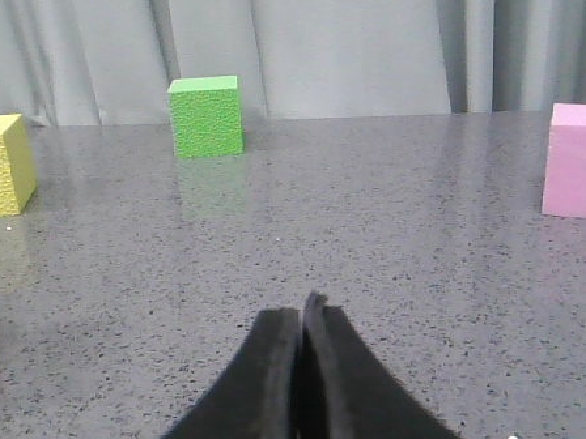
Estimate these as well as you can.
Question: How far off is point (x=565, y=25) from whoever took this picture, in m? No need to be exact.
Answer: 0.66

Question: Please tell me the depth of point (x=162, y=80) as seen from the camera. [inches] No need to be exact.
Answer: 27

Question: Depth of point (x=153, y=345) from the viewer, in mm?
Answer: 298

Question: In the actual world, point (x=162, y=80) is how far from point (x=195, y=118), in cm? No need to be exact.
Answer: 15

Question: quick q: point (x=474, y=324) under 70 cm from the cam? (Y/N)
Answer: Y

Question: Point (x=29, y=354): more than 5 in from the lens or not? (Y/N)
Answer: Y

